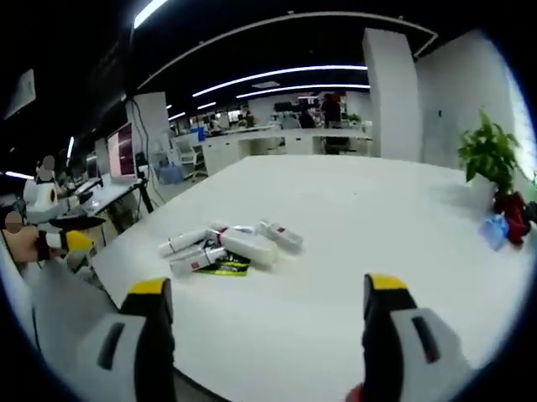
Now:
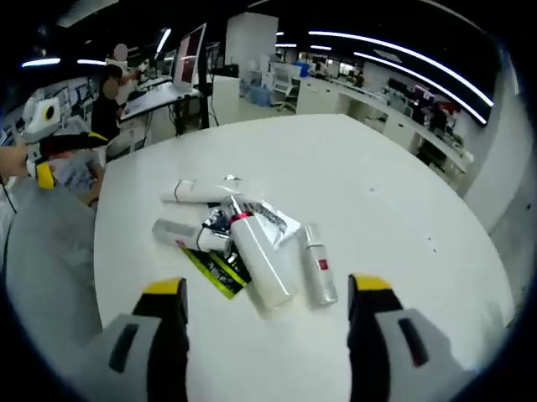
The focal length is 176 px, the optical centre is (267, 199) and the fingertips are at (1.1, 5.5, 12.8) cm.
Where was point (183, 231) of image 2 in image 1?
[194, 255]
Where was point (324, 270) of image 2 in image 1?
[282, 231]
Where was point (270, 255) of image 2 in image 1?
[251, 240]
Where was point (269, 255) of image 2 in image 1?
[250, 241]
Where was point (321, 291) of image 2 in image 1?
[288, 241]
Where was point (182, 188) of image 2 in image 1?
[174, 239]
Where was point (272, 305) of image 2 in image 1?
[271, 263]
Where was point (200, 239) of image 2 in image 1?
[207, 254]
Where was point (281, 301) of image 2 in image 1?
[274, 259]
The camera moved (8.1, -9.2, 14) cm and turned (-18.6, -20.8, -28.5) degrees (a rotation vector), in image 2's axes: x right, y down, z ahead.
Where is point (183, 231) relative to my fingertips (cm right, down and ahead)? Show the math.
Match in image 1: (194, 255)
Lens distortion: small
Corrected for the turn = (194, 255) rotated by (18.6, 20.8, 28.5) degrees = (258, 174)
Disparity in x = 258 - 183 = 75 px
Pixels from centre = 258 - 267 = -9 px
Depth = (focal length · move right - pixels from centre · move ahead) / disparity = (176 · 8.1 - (-9) · 14) / 75 = (1425.6 - (-126)) / 75 = 1551.6 / 75 = 20.7 cm
Right of the camera ≈ -10.8 cm
Down from the camera ≈ 4.1 cm
Offset = (right, down, depth) - fingertips = (-10.8, 4.1, 20.7) - (1.1, 5.5, 12.8) = (-11.9, -1.4, 7.9) cm
Between the fingers? no
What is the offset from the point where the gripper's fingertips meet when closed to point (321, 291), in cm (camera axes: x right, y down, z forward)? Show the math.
Match in image 1: (288, 241)
Lens distortion: too large to triangulate
Estimated depth ≈ 18.0 cm
Right of the camera ≈ 6.4 cm
Down from the camera ≈ 10.9 cm
Offset = (right, down, depth) - fingertips = (6.4, 10.9, 18.0) - (1.1, 5.5, 12.8) = (5.3, 5.4, 5.2) cm
Between the fingers? no
